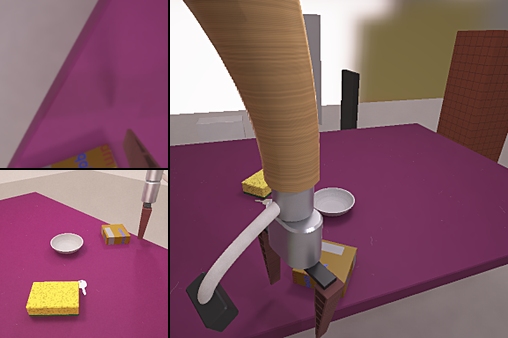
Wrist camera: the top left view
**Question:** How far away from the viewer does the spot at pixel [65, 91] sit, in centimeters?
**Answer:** Depth: 14.7 centimeters.

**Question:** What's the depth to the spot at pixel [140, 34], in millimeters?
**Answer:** It's about 137 millimeters away.

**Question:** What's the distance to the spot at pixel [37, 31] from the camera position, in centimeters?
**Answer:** Roughly 91.7 centimeters from the viewpoint.

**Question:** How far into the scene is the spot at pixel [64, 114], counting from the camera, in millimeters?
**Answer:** It's roughly 156 millimeters from the lens.

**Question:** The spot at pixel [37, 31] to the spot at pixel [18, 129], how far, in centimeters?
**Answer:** 64.7 centimeters or so.

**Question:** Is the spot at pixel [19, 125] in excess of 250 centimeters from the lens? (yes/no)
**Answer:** no

